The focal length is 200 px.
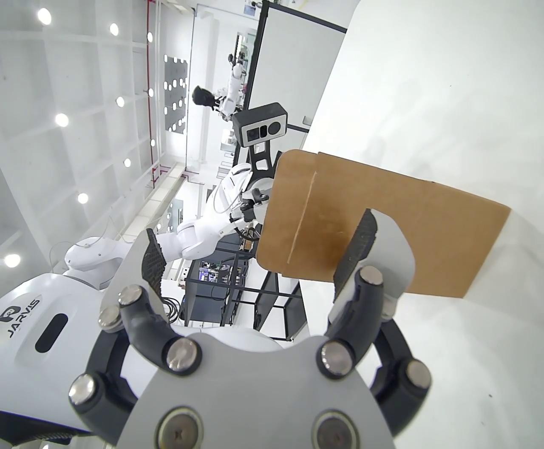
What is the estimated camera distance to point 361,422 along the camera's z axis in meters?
0.045

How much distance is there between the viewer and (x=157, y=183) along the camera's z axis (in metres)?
6.020

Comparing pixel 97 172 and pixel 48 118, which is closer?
pixel 48 118

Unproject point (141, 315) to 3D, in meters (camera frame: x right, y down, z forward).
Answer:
(-0.042, 0.033, 0.068)

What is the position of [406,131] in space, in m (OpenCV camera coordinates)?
(0.185, -0.113, 0.256)

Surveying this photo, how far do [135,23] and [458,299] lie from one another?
7362 mm

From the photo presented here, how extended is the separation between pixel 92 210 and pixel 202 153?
3.078m

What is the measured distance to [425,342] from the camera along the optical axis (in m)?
0.179

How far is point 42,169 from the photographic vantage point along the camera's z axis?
337.7cm

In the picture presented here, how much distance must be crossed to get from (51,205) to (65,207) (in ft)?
0.934

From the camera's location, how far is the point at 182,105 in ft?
19.055

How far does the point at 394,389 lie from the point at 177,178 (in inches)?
263.46

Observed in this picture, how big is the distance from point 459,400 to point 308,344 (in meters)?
0.190

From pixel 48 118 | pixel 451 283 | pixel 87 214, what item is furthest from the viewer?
pixel 87 214

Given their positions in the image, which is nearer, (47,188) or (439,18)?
(439,18)

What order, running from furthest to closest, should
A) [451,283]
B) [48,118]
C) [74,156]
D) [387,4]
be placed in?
[74,156] > [48,118] > [387,4] > [451,283]

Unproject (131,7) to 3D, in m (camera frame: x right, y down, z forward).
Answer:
(-3.106, -4.927, 4.292)

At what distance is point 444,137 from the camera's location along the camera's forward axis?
201 mm

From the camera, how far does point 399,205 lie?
124mm

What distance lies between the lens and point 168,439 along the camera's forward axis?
42mm

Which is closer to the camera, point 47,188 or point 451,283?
point 451,283

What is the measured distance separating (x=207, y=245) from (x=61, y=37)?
17.740ft

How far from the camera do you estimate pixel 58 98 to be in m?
3.422
